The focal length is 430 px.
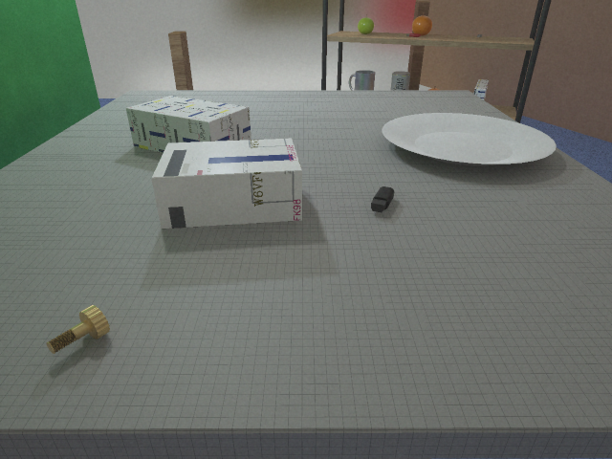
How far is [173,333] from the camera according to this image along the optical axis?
0.326 m

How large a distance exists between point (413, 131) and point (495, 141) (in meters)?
0.135

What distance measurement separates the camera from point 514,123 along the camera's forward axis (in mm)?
735

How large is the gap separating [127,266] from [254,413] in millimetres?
210

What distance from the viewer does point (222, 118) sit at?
0.620 metres

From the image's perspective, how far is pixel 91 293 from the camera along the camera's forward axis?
1.206ft

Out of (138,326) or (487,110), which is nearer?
(138,326)

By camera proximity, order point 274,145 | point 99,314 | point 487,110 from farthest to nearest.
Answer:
point 487,110 → point 274,145 → point 99,314

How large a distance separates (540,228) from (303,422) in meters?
0.351

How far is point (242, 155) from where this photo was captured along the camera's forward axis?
0.488m

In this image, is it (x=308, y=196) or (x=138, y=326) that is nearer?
(x=138, y=326)

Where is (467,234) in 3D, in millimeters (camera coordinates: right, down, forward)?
(171, 6, 454)

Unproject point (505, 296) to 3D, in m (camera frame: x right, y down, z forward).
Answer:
(0.170, 0.057, 0.364)

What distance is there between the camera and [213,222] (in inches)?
18.37

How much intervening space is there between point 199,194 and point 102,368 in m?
0.205

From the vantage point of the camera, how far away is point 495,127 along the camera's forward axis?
74.4cm

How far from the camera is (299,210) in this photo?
18.62 inches
